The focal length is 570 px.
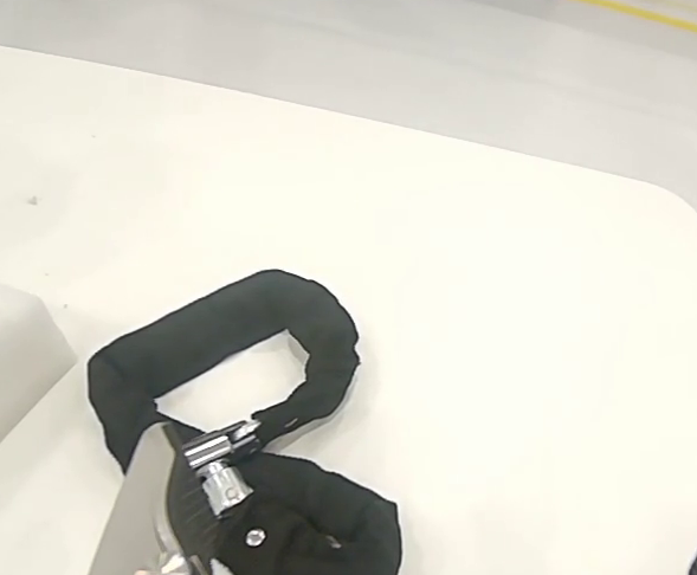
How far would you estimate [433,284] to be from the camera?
0.383 metres

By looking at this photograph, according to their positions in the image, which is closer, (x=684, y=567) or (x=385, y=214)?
(x=684, y=567)

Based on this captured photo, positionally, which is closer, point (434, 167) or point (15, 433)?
point (15, 433)

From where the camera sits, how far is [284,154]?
0.478 m

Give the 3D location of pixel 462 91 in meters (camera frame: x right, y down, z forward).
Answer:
(0.396, -0.658, 1.955)

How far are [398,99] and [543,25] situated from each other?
0.919 m

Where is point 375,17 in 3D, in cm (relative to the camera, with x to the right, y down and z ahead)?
(12.8, -103.2, 232.1)

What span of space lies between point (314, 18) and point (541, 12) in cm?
96.8

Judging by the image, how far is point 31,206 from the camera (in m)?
0.423

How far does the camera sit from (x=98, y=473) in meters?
0.285

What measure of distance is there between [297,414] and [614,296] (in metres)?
0.242

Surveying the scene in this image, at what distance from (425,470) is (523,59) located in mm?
2166

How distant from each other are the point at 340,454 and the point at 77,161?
0.311 metres

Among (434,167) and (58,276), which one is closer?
(58,276)

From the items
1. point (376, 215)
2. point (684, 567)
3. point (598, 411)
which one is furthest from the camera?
point (376, 215)

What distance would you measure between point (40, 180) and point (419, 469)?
13.43 inches

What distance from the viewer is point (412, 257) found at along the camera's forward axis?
1.315ft

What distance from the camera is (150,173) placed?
1.488ft

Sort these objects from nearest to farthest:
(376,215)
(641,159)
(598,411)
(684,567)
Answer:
(684,567) < (598,411) < (376,215) < (641,159)

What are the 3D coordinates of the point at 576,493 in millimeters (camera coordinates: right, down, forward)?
(123, 106, 275)

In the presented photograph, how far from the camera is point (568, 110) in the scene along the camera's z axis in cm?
190.4

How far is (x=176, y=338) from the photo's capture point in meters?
0.318

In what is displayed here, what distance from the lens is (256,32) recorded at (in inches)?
85.25
